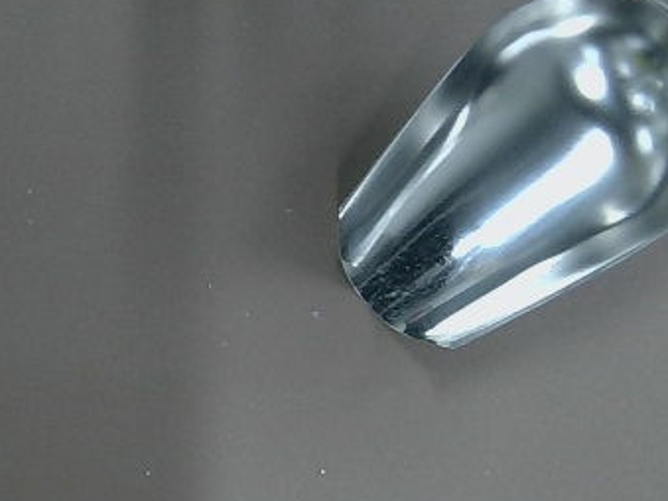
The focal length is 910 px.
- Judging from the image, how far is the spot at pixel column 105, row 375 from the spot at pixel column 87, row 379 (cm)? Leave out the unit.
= 0.7
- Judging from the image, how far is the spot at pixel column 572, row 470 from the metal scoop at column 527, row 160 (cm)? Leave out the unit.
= 12.5
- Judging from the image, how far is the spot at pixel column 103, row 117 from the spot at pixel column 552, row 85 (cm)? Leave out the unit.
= 17.8
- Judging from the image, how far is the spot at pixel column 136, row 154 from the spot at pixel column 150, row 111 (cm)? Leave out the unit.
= 1.9
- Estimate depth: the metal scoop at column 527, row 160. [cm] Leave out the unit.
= 35.7
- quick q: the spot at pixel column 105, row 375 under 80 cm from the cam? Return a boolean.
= true
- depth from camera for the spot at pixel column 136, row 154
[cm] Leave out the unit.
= 37.2
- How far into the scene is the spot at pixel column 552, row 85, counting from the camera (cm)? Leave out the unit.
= 35.8
